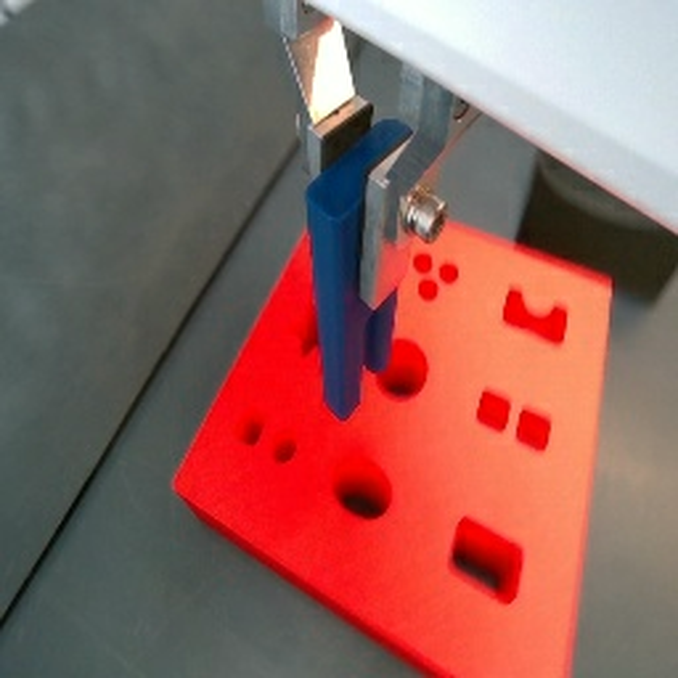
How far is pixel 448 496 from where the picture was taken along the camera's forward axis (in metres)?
0.24

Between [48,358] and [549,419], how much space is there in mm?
346

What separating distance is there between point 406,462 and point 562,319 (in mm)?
142

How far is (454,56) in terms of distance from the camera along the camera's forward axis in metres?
0.07

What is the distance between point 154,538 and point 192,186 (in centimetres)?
23.0

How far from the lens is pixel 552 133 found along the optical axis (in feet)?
0.22

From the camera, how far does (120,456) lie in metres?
0.32

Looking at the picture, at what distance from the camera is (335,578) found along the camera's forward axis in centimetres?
22.7

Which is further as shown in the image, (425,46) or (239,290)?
(239,290)

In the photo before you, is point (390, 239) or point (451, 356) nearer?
point (390, 239)

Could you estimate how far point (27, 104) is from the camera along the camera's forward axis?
0.31m

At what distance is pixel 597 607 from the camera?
25.4cm

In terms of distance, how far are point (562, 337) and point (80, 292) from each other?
357 mm

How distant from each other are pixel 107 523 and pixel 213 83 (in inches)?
12.20

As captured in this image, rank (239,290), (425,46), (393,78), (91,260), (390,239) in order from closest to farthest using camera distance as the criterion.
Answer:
(425,46), (390,239), (91,260), (239,290), (393,78)

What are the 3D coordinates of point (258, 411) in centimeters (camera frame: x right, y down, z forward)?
(-4.9, 3.5, 27.8)

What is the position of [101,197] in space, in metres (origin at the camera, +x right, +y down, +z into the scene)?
(-0.184, -0.087, 0.331)

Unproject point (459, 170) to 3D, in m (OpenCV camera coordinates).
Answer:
(0.135, -0.135, 0.434)

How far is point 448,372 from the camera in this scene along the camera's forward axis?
0.28 m

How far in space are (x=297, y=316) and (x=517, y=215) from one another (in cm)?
23.9

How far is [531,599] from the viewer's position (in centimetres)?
21.5

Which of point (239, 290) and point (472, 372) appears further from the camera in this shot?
point (239, 290)

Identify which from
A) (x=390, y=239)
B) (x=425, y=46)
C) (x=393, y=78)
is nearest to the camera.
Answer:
(x=425, y=46)
